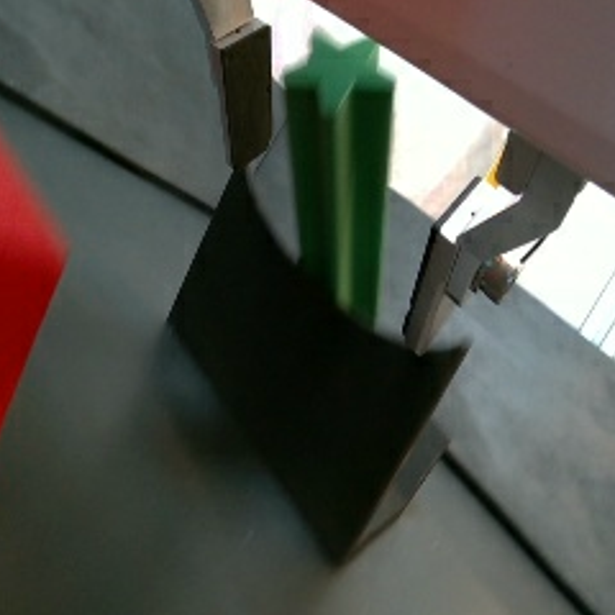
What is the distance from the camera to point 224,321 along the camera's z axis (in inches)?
7.12

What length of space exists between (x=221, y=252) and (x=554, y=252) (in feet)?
1.63

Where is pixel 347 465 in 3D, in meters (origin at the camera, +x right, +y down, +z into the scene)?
(0.014, 0.043, 0.145)

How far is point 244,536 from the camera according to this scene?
123 mm

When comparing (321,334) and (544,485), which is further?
(544,485)

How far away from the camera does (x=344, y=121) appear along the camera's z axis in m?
0.12

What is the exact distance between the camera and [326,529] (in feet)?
0.48

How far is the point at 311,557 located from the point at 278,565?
1.7cm

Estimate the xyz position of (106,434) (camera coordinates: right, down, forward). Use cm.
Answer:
(-5.9, 2.8, 11.6)

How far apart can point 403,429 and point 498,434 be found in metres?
0.26

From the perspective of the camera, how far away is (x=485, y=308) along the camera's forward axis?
427 millimetres

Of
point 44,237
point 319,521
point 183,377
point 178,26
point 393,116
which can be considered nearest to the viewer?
point 44,237

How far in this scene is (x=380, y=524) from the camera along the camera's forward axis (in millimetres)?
173

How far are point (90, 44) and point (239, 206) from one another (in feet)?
0.86

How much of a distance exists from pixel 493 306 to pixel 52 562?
0.43 m

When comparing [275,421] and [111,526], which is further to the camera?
[275,421]

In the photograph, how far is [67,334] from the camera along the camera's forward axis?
0.455 ft

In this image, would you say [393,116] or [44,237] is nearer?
[44,237]

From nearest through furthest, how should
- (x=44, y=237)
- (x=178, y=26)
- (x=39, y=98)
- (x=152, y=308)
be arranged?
(x=44, y=237)
(x=152, y=308)
(x=39, y=98)
(x=178, y=26)

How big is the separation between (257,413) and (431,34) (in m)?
0.12

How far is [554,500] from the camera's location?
0.32m

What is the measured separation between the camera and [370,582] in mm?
147

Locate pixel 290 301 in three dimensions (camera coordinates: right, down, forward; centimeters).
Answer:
(-0.7, -0.2, 16.5)
